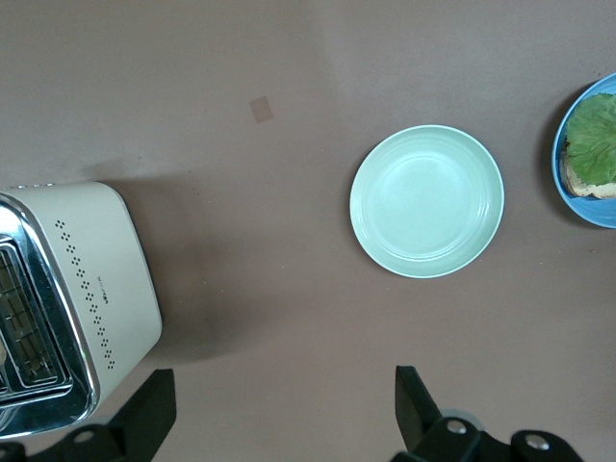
Should a rope on the toaster be pulled leftwards to centre it in the frame?
Answer: no
In normalised coordinates running from -1 at the right edge to +1 at the left edge, is the mint-green plate near (428,192)'s horizontal coordinate negative or positive?
Answer: negative
